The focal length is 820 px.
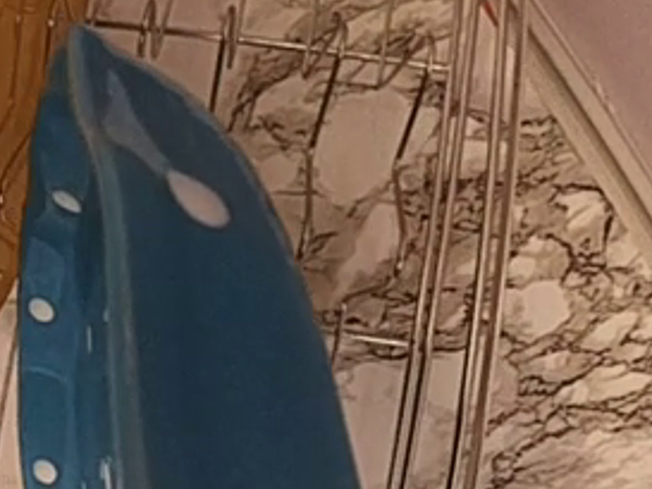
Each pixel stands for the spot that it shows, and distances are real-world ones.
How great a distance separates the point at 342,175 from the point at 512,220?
0.234 feet

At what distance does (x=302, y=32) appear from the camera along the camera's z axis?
34.7 centimetres

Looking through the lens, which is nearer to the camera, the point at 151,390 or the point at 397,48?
the point at 151,390

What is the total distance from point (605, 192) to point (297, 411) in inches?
11.30

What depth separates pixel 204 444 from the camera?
0.222 ft

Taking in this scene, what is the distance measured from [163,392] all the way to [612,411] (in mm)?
285

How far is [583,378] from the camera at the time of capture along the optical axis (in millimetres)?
319

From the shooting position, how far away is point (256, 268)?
0.080m

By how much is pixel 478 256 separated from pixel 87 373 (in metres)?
0.226

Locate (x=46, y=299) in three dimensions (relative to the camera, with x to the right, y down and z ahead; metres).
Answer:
(-0.046, 0.010, 0.132)

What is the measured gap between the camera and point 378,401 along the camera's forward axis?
1.045 ft

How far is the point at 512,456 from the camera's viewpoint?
12.34 inches

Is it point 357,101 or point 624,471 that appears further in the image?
point 357,101

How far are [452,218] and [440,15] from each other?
91 mm

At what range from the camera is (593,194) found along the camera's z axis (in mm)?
332

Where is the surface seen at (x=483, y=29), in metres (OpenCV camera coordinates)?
(0.070, -0.093, 0.348)

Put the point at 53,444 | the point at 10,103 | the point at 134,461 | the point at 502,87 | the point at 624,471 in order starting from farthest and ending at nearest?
the point at 502,87 → the point at 624,471 → the point at 10,103 → the point at 53,444 → the point at 134,461

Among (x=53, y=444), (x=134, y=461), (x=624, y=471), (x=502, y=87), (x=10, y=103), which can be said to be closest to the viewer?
(x=134, y=461)

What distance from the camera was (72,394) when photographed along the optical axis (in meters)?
0.128

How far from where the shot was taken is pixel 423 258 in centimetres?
32.6

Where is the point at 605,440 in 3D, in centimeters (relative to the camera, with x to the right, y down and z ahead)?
(11.2, 8.0, 31.4)

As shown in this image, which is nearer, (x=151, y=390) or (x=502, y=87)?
(x=151, y=390)

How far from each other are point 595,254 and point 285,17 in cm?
16.6
